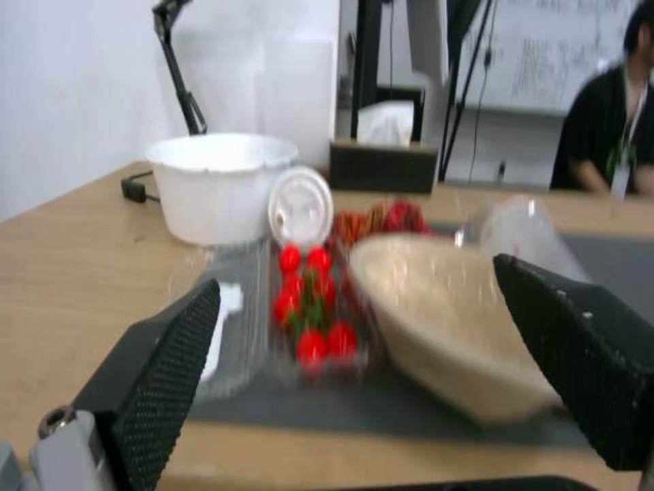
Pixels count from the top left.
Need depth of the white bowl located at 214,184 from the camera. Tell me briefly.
That's 43 cm.
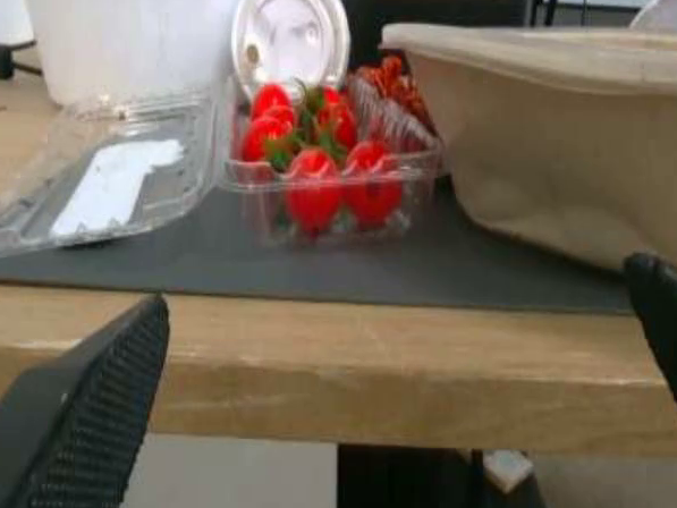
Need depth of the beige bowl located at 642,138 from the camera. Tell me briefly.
That's 18 cm.
